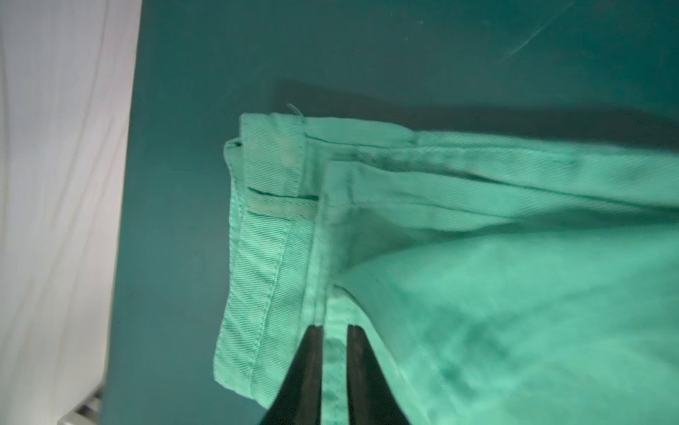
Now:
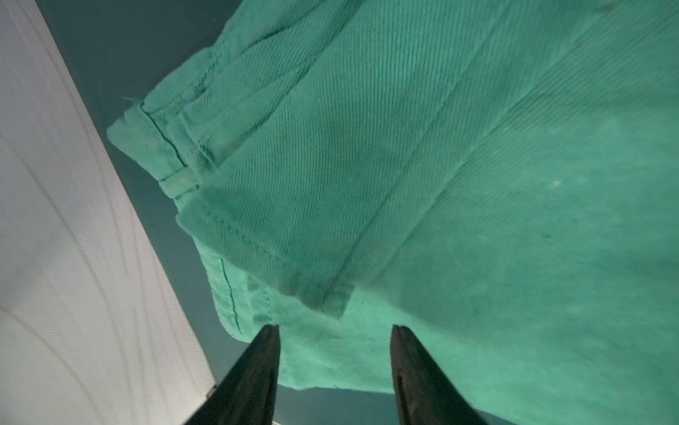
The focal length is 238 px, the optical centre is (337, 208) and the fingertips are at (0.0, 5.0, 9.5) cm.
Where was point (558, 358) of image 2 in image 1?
out of view
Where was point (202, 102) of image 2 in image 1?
[391, 176]
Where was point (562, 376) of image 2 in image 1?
out of view
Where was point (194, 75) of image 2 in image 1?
[384, 143]
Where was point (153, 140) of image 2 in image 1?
[292, 159]
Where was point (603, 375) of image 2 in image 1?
out of view
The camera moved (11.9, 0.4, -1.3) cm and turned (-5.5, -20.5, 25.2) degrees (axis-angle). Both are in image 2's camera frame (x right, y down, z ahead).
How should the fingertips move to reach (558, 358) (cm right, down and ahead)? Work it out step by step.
In image 1: out of view, so can't triangulate
Depth ≈ 9.0 cm
Right of the camera ≈ 8.4 cm
Down from the camera ≈ 5.3 cm
Offset = (right, down, depth) - fingertips = (8.4, 5.3, 9.0) - (0.0, 5.0, 9.5) = (8.4, 0.3, -0.5) cm
Between the fingers? no
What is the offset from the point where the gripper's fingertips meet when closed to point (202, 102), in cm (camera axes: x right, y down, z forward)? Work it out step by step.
In image 1: (391, 176)
Lens distortion: small
Corrected for the turn = (391, 176) rotated by (5.5, 20.5, -25.2) degrees = (463, 102)
Shift in x = 463 - 202 = 261 px
Pixels from centre = 463 - 337 = 126 px
Depth = (focal length * move right - pixels from centre * move ahead) / shift = (238 * 11.9 - 126 * (-1.3)) / 261 = (2832.2 - (-163.8)) / 261 = 2996 / 261 = 11.5 cm
Right of the camera ≈ -6.5 cm
Down from the camera ≈ -4.8 cm
Offset = (right, down, depth) - fingertips = (-6.5, -4.8, 11.5) - (0.0, 5.0, 9.5) = (-6.5, -9.8, 2.0) cm
Between the fingers? no
